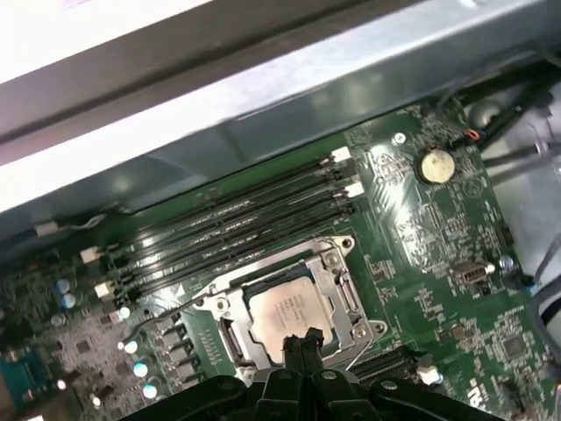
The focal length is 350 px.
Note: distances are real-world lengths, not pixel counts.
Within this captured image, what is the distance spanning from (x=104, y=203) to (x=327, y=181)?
0.12 m

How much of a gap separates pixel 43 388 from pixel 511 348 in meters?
0.29

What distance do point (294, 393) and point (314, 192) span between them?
0.13 metres

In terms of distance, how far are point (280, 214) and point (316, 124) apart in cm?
5.8

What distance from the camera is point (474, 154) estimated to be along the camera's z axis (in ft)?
0.69

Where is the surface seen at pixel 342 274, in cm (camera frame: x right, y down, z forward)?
(3.7, 3.5, 20.5)

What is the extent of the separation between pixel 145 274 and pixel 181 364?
57mm

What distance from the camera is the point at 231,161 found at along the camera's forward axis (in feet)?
0.57

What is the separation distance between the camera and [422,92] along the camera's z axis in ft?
0.65

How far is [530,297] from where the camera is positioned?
8.46 inches

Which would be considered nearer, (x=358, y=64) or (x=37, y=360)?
(x=358, y=64)

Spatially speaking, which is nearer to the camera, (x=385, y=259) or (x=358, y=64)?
(x=358, y=64)

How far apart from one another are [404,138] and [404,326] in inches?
4.52

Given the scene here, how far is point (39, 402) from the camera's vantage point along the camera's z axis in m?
0.20

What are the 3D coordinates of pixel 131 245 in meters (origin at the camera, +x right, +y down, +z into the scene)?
(-0.087, 0.018, 0.204)

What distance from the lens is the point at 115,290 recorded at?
0.19 metres

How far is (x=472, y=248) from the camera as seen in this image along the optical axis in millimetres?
213

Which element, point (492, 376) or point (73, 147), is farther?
point (492, 376)

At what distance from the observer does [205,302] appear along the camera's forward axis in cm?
20.7

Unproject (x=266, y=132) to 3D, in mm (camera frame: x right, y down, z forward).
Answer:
(-5, -34, 140)

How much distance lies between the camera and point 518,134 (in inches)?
9.06
